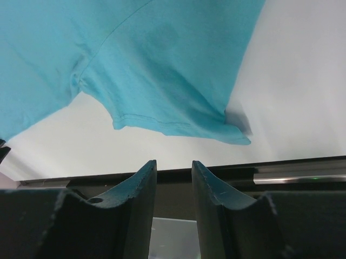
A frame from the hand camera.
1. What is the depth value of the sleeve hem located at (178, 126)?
approximately 25.7 cm
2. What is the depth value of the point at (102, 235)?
approximately 5.4 cm
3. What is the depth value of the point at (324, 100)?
approximately 17.7 cm
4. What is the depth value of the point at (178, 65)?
approximately 19.1 cm
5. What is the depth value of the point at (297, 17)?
approximately 13.9 cm
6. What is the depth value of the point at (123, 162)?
approximately 37.7 cm
